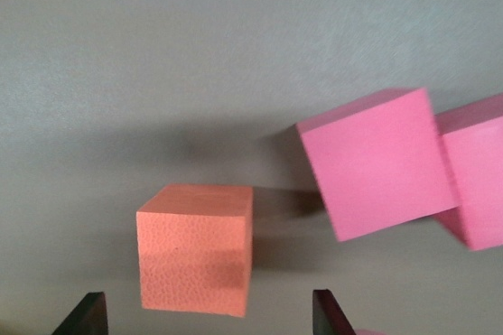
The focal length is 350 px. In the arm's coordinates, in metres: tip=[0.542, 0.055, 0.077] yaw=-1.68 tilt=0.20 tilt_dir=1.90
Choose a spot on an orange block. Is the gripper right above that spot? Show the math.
Orange block: at (193, 227)
Where the gripper would land: (218, 275)
Offset right in the picture ≈ -0.013 m
Offset up in the picture ≈ 0.026 m
Picture right, in the arm's axes = (cos(yaw), sin(yaw)) = (cos(-1.68), sin(-1.68)) = (-0.109, -0.994)
Picture up, in the arm's axes = (-sin(yaw), cos(yaw)) = (0.994, -0.109)
Move = offset right × picture right + offset up × picture up = -0.013 × (-0.109, -0.994) + 0.026 × (0.994, -0.109) = (0.027, 0.010) m
New position = tip + move = (0.542, 0.055) + (0.027, 0.010) = (0.569, 0.065) m
Distance to move = √(0.027² + 0.010²) = 0.029 m
Lined up (within 0.02 m)? 0.029 ≥ 0.02, so no
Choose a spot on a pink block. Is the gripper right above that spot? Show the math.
Pink block: at (374, 153)
Where the gripper would land: (218, 275)
Offset right in the picture ≈ 0.072 m
Offset up in the picture ≈ 0.065 m
Picture right, in the arm's axes = (cos(yaw), sin(yaw)) = (cos(-1.68), sin(-1.68)) = (-0.109, -0.994)
Picture up, in the arm's axes = (-sin(yaw), cos(yaw)) = (0.994, -0.109)
Move = offset right × picture right + offset up × picture up = 0.072 × (-0.109, -0.994) + 0.065 × (0.994, -0.109) = (0.057, -0.079) m
New position = tip + move = (0.542, 0.055) + (0.057, -0.079) = (0.599, -0.024) m
Distance to move = √(0.057² + (-0.079)²) = 0.097 m
Lined up (within 0.02 m)? 0.097 ≥ 0.02, so no
